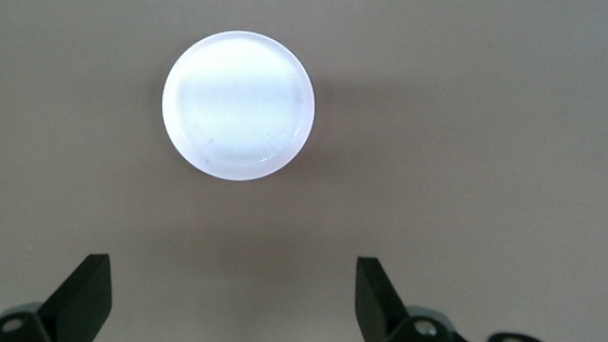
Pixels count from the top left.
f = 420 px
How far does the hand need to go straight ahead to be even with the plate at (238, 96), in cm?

36.5 centimeters.

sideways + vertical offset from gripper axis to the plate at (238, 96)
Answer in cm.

1.8 centimeters to the left, then 3.9 centimeters up.

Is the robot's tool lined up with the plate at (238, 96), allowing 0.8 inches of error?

No.

